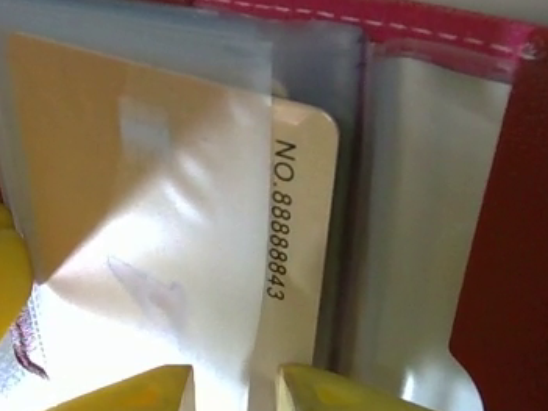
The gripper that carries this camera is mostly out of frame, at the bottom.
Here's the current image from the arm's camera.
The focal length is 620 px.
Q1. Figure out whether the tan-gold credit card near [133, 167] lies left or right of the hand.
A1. From what I can see, left.

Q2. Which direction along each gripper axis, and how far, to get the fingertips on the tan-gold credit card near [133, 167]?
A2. You'd move 0.6 inches left, 1.3 inches up and 0.5 inches forward.

